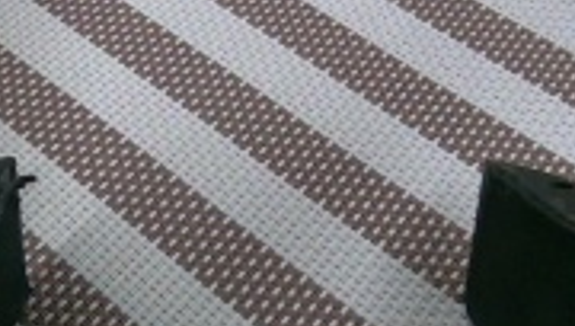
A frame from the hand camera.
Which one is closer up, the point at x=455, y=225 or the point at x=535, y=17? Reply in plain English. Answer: The point at x=455, y=225 is in front.
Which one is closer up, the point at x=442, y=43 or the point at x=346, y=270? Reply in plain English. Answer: The point at x=346, y=270 is in front.
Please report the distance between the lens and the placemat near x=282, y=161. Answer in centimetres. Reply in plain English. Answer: Looks like 11.7cm.
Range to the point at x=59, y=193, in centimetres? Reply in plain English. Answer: About 10.9cm.
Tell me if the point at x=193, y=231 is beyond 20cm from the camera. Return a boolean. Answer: False
